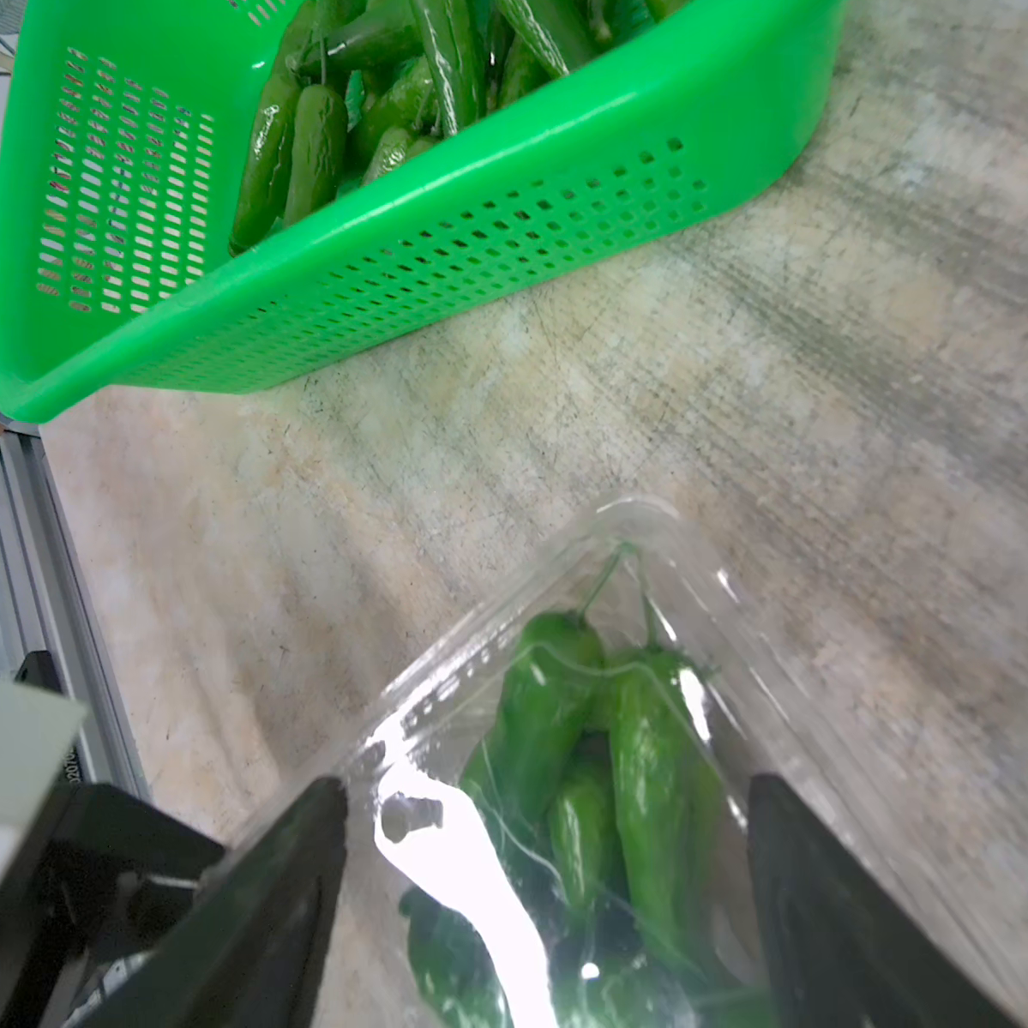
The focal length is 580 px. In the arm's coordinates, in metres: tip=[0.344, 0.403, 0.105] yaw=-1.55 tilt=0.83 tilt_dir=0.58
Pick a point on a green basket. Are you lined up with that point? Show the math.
Green basket: at (646, 143)
Where the gripper would land if lowered straight down: (645, 764)
Gap right in the picture ≈ 0.014 m
Gap up in the picture ≈ 0.132 m
Picture right, in the arm's axes = (cos(yaw), sin(yaw)) = (cos(-1.55), sin(-1.55)) = (0.021, -1.000)
Picture up, in the arm's axes = (-sin(yaw), cos(yaw)) = (1.000, 0.021)
Move = gap right * picture right + gap up * picture up = 0.014 * (0.021, -1.000) + 0.132 * (1.000, 0.021) = (0.132, -0.011) m
New position = tip + move = (0.344, 0.403) + (0.132, -0.011) = (0.476, 0.392) m
Length of the move = sqrt(0.132^2 + (-0.011)^2) = 0.132 m
Lined up (within 0.02 m)? 0.132 >= 0.02, so no
